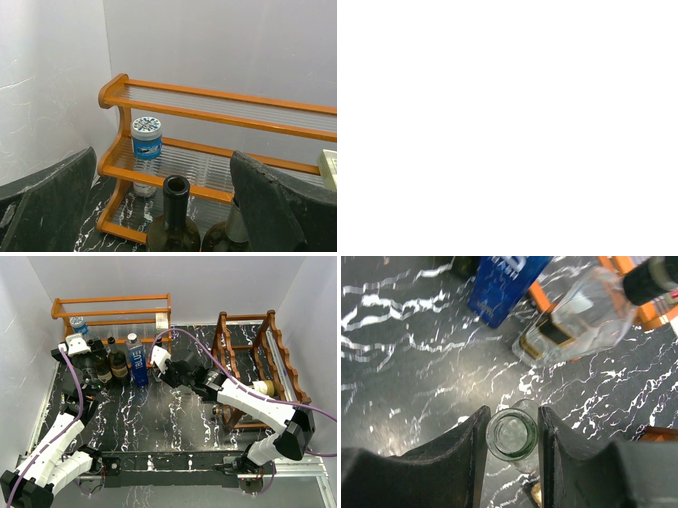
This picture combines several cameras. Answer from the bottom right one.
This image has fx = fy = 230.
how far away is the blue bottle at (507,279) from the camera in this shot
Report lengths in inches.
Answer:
The depth is 9.5 in.
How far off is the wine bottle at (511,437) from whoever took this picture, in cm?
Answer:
13.0 cm from the camera.
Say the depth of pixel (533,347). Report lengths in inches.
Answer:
12.2 in or so.
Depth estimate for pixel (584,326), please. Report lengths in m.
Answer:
Roughly 0.210 m from the viewpoint.
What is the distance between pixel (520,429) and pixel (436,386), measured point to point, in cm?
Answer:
Straight line: 24.5 cm.
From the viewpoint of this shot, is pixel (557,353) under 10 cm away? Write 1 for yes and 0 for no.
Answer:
0
